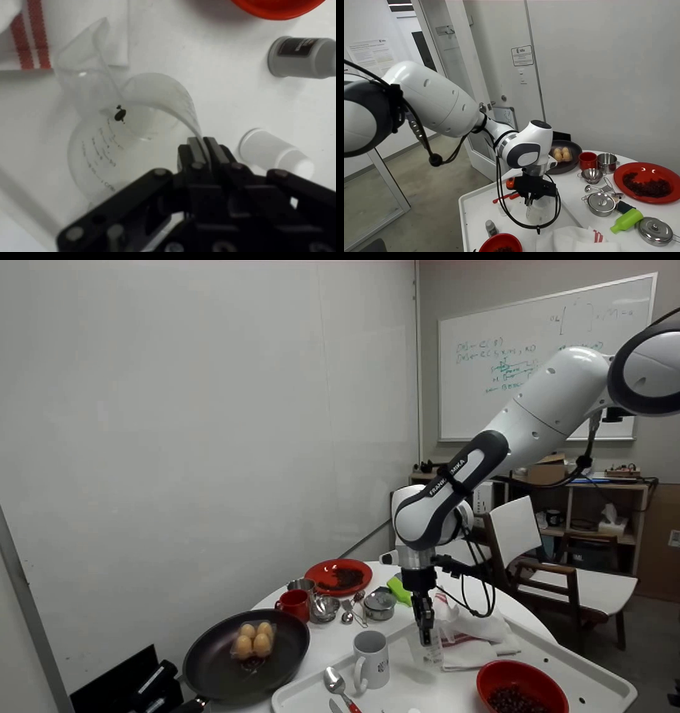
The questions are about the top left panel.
How far from the camera would you say the grey bottle seen at (301, 57) is, in cm?

Around 25.9 cm

Given 12 cm, is the white bottle seen at (265, 151) nearer the camera than that? (yes/no)

No

does the spot at pixel (225, 14) sit further than 20 cm away from the lens
(yes/no)

Yes

